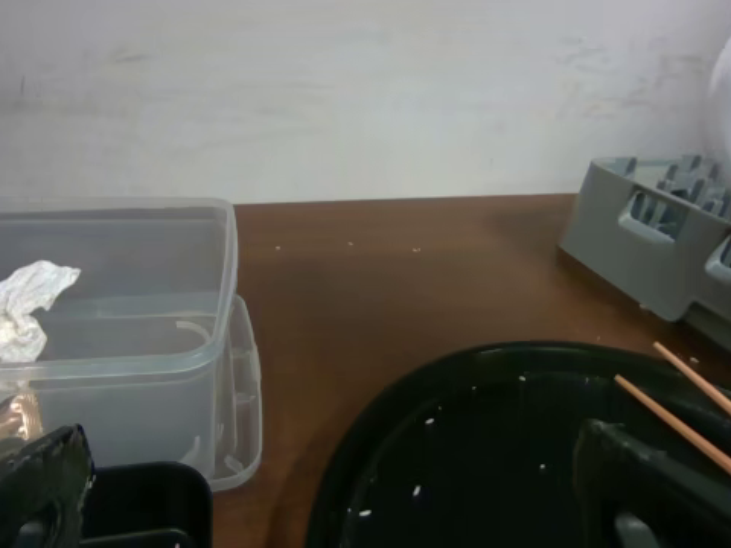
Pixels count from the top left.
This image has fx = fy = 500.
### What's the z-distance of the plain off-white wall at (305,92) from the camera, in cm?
~56.9 centimetres.

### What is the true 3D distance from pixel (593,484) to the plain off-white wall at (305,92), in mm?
~550 millimetres.

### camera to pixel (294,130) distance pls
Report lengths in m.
~0.587 metres.

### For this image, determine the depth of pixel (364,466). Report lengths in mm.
~288 millimetres.

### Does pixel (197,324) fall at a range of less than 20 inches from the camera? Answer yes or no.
Yes.

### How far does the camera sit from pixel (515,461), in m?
~0.308 metres.

